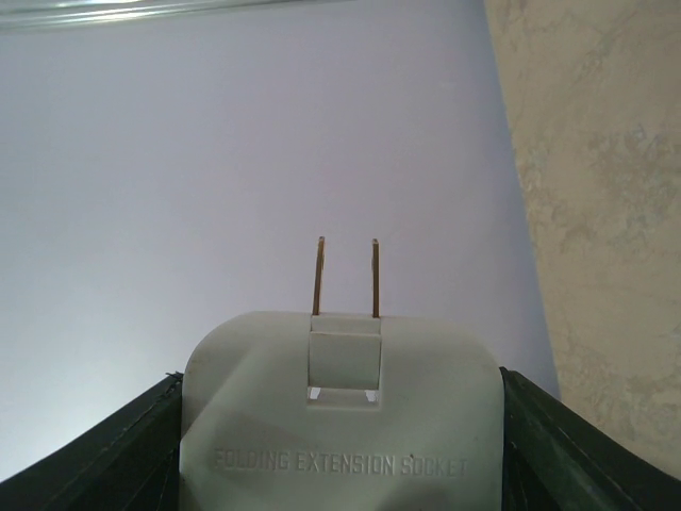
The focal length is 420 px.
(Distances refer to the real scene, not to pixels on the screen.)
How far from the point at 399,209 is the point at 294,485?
56.6 centimetres

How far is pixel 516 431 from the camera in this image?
0.212 feet

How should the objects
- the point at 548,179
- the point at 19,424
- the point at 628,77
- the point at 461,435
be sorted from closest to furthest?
the point at 461,435
the point at 628,77
the point at 548,179
the point at 19,424

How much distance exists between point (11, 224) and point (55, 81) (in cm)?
21.7

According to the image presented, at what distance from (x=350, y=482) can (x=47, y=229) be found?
2.178ft

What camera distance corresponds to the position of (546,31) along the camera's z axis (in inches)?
18.74

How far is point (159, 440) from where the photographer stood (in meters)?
0.06

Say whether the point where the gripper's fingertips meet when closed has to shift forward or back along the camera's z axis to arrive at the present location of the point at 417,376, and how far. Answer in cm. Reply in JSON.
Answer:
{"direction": "back", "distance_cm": 1.8}

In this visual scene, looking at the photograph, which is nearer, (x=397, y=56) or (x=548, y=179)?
(x=548, y=179)

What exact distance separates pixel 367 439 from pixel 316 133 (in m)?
0.59

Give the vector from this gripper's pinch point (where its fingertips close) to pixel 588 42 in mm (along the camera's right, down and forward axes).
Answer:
(249, -246, 319)

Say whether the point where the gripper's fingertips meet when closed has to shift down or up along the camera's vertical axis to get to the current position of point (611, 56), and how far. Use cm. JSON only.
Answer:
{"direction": "up", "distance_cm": 21.9}

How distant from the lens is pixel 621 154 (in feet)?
1.29

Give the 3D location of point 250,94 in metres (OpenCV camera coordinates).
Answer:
(-0.135, -0.238, 0.621)

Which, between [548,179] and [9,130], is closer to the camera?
[548,179]

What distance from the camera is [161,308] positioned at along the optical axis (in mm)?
584

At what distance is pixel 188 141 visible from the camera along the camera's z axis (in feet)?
2.00

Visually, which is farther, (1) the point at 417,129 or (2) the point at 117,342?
(1) the point at 417,129

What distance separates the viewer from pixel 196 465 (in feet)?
0.26

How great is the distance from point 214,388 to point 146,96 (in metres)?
0.65

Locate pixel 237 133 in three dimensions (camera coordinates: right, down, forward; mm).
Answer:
(-152, -177, 614)

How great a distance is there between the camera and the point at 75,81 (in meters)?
0.60

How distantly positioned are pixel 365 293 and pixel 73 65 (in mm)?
544

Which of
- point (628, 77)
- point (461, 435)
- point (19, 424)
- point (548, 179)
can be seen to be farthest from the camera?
point (19, 424)

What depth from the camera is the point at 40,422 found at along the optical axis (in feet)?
1.84

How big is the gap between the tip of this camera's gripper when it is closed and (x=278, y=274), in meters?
0.51

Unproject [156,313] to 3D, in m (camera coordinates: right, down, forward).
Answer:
(-0.258, 0.084, 0.582)
